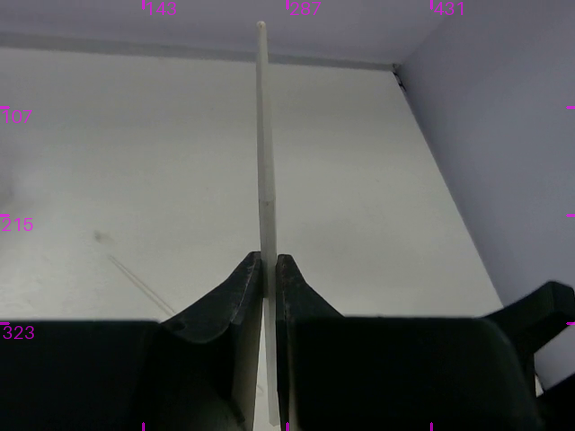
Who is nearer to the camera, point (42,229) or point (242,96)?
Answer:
The closer one is point (42,229).
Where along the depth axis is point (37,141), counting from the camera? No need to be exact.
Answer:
397 millimeters.
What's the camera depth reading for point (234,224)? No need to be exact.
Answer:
Roughly 466 millimeters from the viewpoint.
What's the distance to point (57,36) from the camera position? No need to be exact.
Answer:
Somewhere near 455 millimeters.
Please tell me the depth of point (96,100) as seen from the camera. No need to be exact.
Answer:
Close to 445 millimeters.
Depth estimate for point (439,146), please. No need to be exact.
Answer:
748 millimeters or so.
